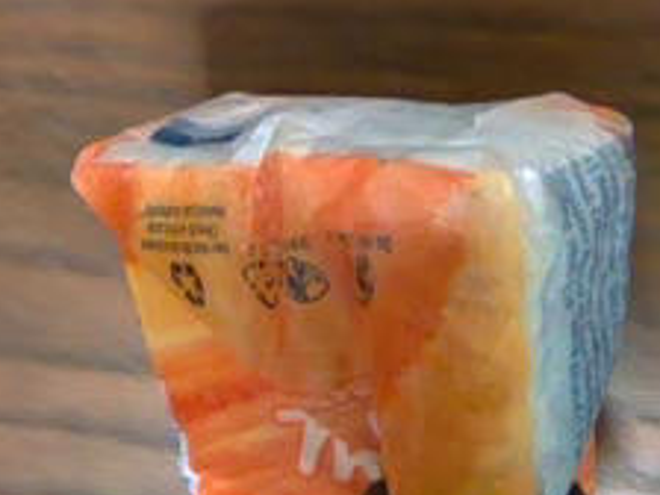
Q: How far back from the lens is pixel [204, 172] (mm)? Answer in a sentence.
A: Its depth is about 79 millimetres.
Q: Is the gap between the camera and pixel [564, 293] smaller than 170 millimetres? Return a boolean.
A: True
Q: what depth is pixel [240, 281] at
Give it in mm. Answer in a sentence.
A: Pixel [240, 281] sits about 82 millimetres away.
